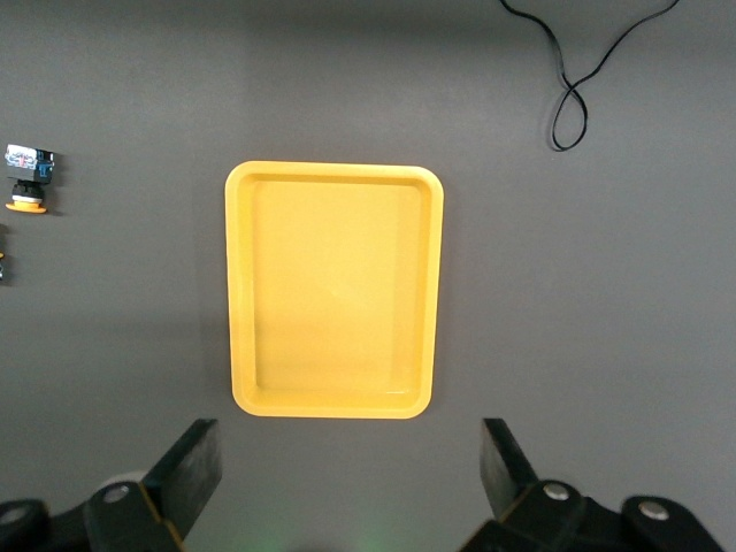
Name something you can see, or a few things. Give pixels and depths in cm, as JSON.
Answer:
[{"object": "yellow tray", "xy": [334, 288], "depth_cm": 59.3}]

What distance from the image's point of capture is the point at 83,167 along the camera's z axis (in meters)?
0.560

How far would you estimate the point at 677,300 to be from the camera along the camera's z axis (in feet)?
1.988

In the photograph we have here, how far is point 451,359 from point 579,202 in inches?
10.54

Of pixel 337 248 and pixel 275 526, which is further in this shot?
pixel 275 526

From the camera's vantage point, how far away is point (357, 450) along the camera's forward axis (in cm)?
64.5

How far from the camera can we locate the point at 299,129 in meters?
0.553

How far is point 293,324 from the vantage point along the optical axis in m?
0.603

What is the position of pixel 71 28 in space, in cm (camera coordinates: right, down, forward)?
(-35.8, -29.8, 52.7)

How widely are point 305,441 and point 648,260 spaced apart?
0.537 m

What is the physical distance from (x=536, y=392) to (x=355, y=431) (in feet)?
0.865

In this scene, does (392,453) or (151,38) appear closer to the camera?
(151,38)

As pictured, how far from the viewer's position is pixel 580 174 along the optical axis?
1.869ft

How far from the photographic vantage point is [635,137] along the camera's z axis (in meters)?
0.561

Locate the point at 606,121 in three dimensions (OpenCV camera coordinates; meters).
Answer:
(0.297, -0.197, 0.556)

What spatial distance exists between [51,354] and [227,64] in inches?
18.06

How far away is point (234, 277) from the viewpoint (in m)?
0.564

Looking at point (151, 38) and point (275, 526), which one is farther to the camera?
point (275, 526)
